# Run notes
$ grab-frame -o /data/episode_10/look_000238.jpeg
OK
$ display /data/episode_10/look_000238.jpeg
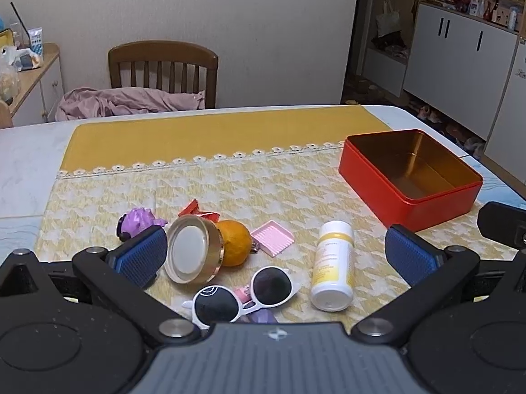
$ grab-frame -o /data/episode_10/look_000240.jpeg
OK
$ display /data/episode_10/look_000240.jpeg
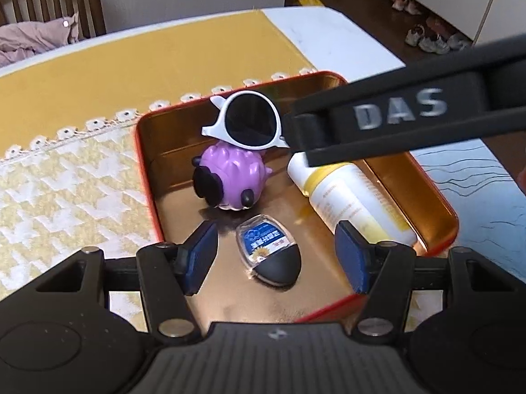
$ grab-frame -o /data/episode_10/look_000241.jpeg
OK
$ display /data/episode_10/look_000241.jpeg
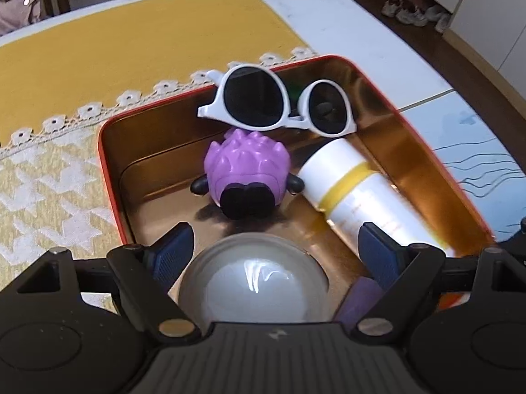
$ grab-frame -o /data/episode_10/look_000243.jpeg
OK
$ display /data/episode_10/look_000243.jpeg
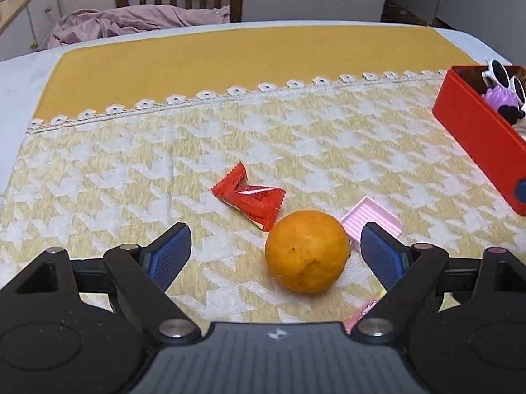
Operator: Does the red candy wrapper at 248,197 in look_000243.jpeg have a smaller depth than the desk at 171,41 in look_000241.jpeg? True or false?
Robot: true
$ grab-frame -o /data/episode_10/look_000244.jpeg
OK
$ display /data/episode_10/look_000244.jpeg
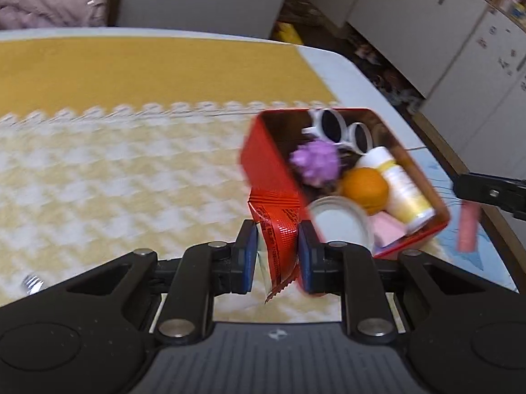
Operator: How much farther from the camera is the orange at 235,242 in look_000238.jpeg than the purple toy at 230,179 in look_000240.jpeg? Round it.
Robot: 0.13 meters
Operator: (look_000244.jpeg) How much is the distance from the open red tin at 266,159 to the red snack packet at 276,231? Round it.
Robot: 0.19 meters
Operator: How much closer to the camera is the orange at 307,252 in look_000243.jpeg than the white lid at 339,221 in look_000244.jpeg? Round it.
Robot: 0.12 meters
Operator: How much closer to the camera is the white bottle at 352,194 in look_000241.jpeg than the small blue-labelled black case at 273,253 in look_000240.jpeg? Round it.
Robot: 0.03 meters
